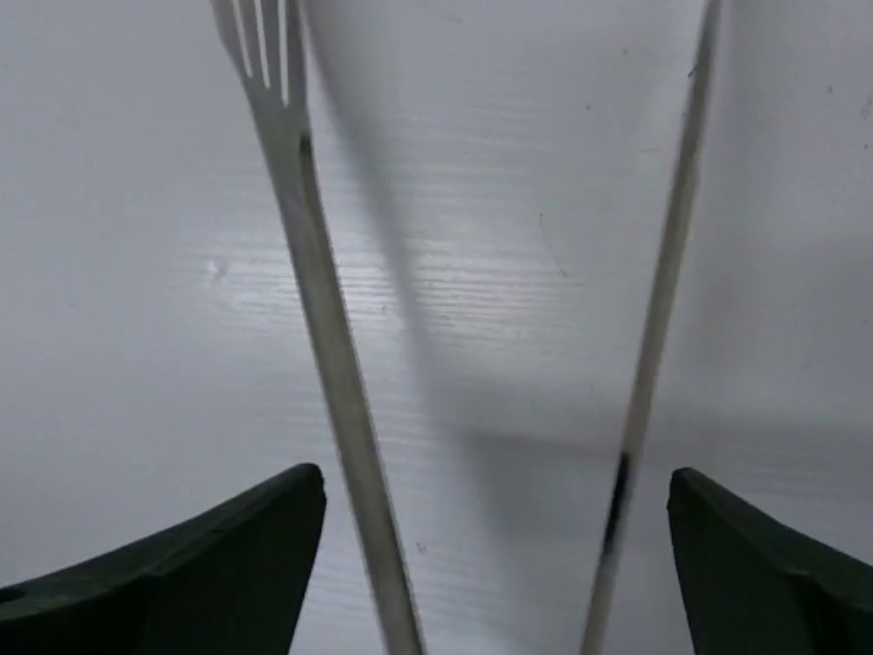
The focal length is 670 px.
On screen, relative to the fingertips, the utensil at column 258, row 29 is higher.
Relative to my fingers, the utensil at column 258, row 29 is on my left.
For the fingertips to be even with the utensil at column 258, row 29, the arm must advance 0.131 meters.
